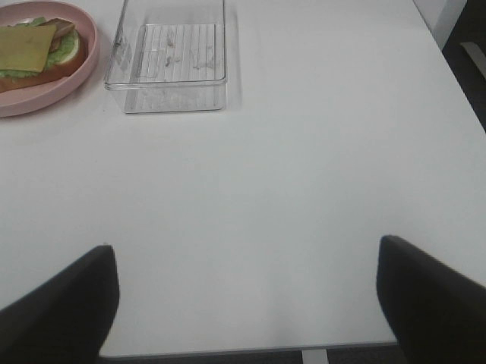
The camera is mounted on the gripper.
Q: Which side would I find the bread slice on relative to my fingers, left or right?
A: Left.
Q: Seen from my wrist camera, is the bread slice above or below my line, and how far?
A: Up by 0.02 m.
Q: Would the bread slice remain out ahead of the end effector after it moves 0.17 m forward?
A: Yes.
